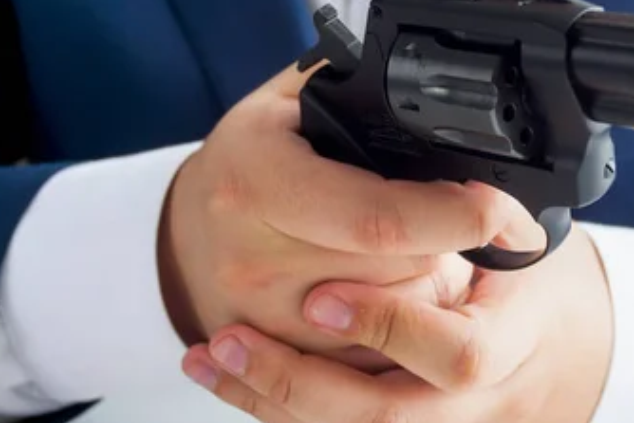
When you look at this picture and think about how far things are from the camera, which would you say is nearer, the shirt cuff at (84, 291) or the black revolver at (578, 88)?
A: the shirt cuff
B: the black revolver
B
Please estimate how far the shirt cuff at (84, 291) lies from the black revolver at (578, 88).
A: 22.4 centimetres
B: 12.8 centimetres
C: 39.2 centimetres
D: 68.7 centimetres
A
